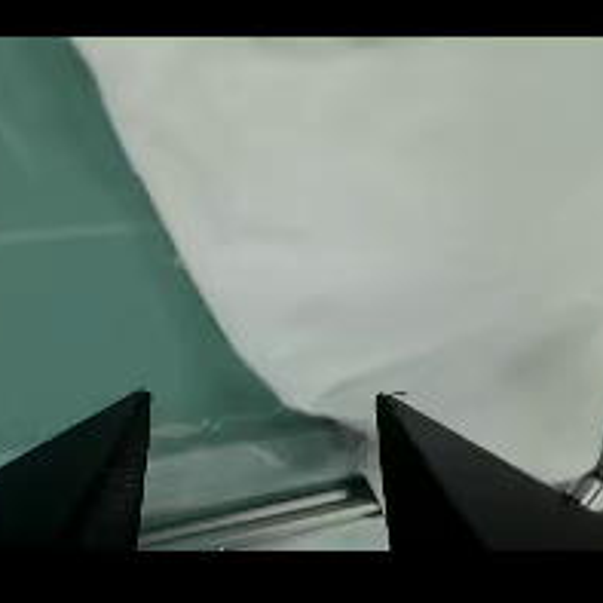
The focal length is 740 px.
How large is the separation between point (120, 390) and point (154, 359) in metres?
0.019

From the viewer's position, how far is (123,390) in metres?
0.289

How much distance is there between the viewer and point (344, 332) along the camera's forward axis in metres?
0.322

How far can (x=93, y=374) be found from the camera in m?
0.279

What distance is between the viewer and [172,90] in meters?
0.219

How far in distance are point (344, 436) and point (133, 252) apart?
167 millimetres

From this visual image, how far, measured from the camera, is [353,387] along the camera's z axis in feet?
1.143

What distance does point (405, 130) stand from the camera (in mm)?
267

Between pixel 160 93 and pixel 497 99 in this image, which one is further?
pixel 497 99

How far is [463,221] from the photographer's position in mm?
310

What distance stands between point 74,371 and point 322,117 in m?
0.131

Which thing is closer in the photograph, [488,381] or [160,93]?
[160,93]

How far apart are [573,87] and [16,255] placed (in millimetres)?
215

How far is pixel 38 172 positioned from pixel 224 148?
5.9cm

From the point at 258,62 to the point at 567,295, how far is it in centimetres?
22.3

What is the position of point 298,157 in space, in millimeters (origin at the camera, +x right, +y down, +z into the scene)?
(-1, -50, 254)

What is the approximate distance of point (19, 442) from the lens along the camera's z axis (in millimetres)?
286

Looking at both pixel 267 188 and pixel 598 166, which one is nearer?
pixel 267 188

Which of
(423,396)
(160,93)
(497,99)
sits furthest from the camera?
(423,396)

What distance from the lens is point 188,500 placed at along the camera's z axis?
1.160 feet

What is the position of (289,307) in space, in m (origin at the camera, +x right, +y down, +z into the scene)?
(-0.005, 0.002, 0.298)

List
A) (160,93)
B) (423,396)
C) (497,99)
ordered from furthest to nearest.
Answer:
1. (423,396)
2. (497,99)
3. (160,93)

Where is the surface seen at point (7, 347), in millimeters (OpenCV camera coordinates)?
(-103, 16, 254)
